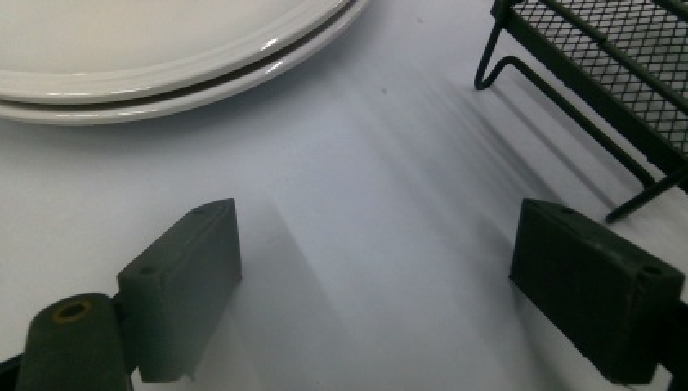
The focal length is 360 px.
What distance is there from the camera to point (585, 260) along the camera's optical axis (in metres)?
0.07

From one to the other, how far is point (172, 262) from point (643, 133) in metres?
0.11

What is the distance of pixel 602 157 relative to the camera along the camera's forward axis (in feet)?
0.39

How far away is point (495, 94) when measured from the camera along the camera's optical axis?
0.13 m

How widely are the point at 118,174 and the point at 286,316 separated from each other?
0.08 metres

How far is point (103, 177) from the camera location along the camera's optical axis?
0.12m

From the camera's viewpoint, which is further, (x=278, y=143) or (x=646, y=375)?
(x=278, y=143)

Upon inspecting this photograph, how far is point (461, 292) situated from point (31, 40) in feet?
0.62

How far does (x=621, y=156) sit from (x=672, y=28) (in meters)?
0.09

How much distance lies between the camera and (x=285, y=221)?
11.1 cm

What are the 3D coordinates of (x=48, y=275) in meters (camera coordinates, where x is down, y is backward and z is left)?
(0.024, -0.104, 0.088)

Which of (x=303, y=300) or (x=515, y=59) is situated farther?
(x=515, y=59)

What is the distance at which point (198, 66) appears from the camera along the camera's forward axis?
10.7cm

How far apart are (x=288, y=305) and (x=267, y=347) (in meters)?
0.01

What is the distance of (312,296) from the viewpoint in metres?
0.10

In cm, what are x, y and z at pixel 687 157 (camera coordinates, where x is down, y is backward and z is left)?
(-0.9, -8.0, -7.8)

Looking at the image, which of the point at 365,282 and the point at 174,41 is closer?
the point at 365,282

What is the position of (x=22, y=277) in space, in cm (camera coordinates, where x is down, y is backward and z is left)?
(2.4, -10.4, 9.5)

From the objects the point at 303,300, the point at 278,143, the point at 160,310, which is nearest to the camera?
the point at 160,310

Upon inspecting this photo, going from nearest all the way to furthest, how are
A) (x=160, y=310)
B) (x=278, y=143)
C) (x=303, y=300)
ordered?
1. (x=160, y=310)
2. (x=303, y=300)
3. (x=278, y=143)

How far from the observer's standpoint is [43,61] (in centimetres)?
13.9

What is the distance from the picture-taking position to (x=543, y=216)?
0.08 metres

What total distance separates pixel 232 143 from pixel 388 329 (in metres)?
0.08
